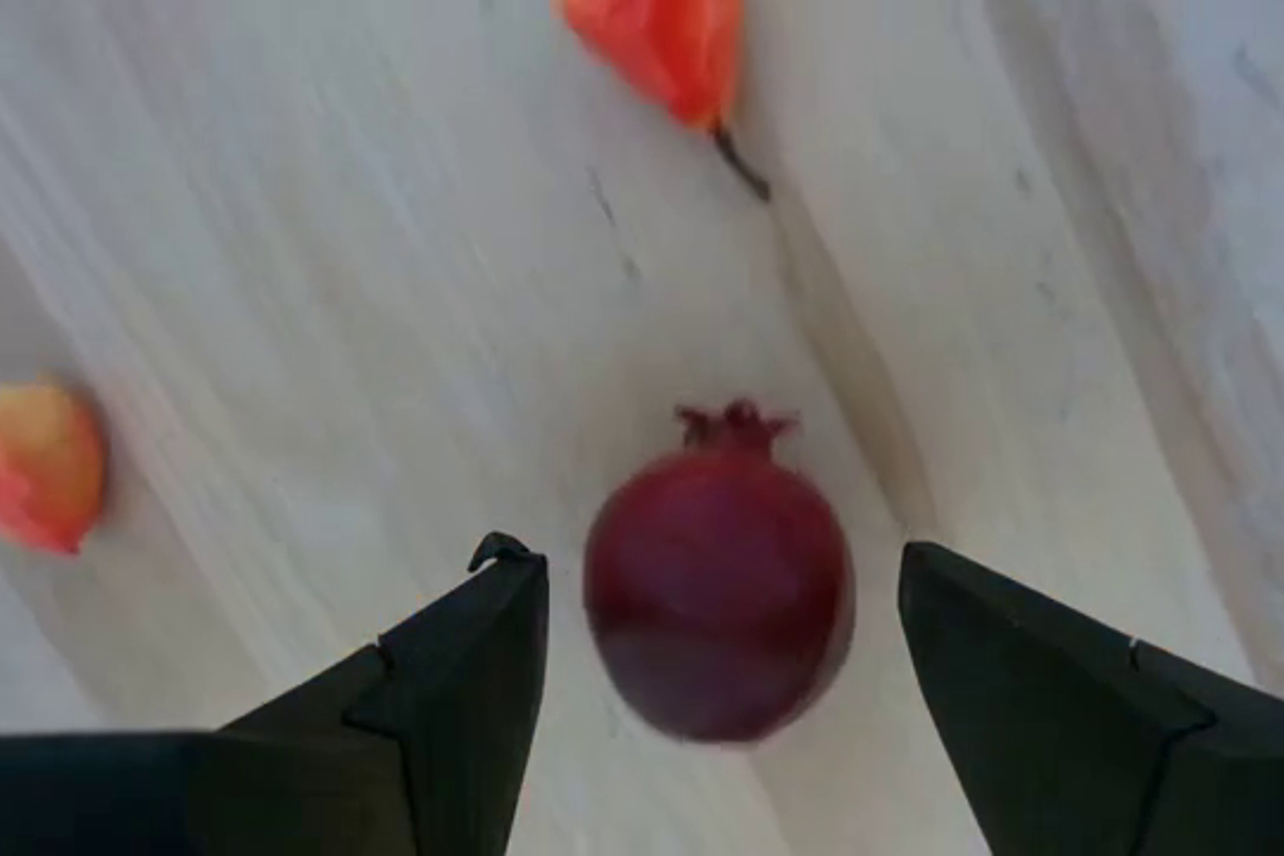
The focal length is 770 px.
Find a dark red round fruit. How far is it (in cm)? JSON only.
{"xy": [721, 614], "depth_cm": 10.2}
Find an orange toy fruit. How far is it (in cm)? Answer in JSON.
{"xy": [3, 452], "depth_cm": 14.3}
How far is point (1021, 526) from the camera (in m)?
0.14
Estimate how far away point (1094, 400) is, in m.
0.13
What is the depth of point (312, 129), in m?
0.14
